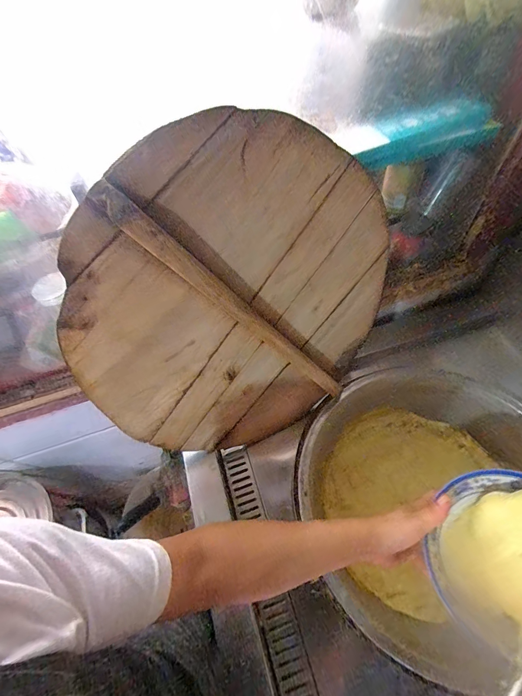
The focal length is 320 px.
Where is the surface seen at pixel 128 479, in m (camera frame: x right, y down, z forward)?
(-0.455, 0.452, 1.104)

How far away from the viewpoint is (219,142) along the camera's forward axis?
37.5 cm

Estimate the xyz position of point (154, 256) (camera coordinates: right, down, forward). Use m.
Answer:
(-0.136, -0.118, 0.410)

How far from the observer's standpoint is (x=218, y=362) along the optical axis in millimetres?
548

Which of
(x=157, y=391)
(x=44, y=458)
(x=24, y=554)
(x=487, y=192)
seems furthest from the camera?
(x=44, y=458)

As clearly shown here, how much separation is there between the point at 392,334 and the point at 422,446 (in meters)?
0.28

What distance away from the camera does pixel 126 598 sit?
0.27 meters

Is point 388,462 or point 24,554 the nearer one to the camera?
point 24,554

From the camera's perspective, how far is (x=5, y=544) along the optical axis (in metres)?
0.21

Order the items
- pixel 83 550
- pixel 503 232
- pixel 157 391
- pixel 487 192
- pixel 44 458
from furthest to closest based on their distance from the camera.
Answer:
pixel 44 458 → pixel 503 232 → pixel 487 192 → pixel 157 391 → pixel 83 550

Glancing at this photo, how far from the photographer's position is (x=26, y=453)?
792 mm

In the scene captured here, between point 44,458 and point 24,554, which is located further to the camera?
point 44,458

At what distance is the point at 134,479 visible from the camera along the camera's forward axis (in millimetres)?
1122

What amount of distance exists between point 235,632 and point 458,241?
2.780ft

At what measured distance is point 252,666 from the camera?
47.9cm

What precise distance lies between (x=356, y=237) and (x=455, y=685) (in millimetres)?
669

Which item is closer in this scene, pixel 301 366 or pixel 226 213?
pixel 226 213

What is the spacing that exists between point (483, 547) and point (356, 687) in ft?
1.03

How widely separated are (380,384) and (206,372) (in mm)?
408

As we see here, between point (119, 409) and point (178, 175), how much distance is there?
0.35m

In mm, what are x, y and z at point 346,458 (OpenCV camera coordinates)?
(210, 272, 790)

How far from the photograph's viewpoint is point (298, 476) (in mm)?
626

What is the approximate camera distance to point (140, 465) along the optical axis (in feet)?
3.53
